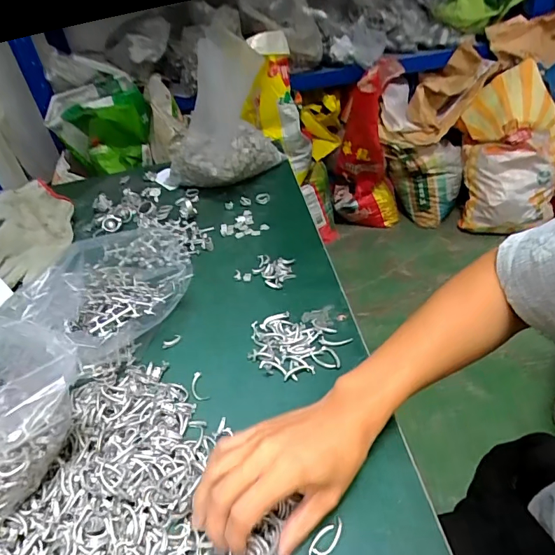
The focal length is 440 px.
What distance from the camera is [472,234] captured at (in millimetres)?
1756

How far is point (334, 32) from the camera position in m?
1.624

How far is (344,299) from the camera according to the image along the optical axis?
48.7cm

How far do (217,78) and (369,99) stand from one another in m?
1.097

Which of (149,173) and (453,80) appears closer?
(149,173)

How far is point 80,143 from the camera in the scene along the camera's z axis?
151.1 cm

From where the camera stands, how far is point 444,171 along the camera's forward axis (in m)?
1.789

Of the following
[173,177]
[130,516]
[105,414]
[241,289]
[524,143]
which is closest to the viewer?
[130,516]

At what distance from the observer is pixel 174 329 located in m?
0.478

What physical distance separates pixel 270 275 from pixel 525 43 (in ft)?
5.406

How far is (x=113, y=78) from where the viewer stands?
4.978ft

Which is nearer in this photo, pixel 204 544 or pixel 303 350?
pixel 204 544

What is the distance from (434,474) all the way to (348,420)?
3.144ft

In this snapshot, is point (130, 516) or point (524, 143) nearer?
point (130, 516)

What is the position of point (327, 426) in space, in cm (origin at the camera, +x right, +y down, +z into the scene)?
(3.6, 10.6, 30.8)

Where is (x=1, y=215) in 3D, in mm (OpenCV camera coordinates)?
(-385, -85, 616)

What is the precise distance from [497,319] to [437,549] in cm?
18.9

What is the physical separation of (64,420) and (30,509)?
0.227ft

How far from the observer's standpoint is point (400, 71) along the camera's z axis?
5.510 feet

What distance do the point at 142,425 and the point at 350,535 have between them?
0.192m

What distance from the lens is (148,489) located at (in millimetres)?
325

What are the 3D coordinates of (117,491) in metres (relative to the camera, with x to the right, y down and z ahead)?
(-0.120, 0.161, 0.325)

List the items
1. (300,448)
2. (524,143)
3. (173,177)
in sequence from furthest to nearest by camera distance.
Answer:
(524,143) → (173,177) → (300,448)
